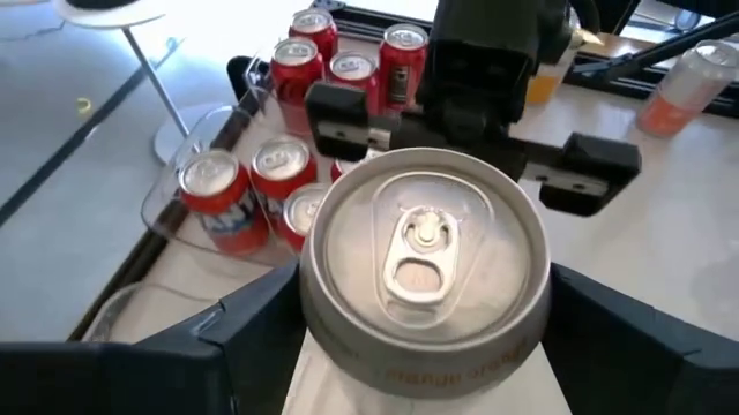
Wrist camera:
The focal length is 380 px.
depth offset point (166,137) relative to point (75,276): 1.2 feet
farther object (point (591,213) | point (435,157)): Point (591,213)
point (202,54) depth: 6.8 feet
